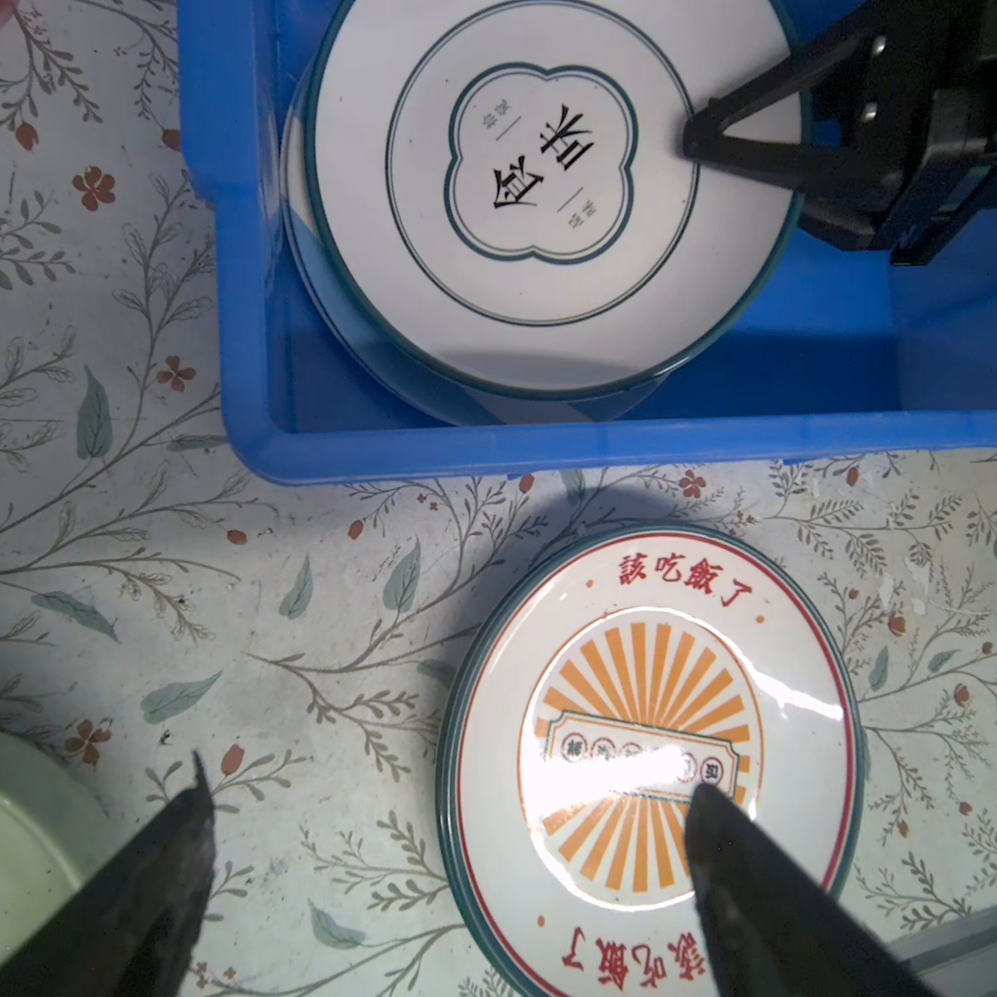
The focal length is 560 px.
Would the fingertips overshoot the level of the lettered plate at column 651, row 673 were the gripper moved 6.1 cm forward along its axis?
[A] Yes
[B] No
B
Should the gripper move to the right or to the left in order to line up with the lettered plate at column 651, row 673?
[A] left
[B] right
B
